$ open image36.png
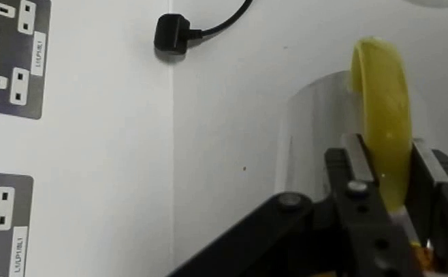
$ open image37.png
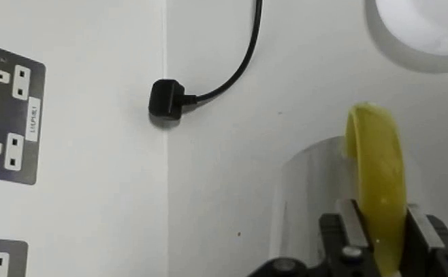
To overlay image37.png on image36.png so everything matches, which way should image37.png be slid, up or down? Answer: Up
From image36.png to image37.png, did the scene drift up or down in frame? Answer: Down
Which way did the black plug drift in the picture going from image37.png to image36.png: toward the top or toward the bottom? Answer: Toward the top
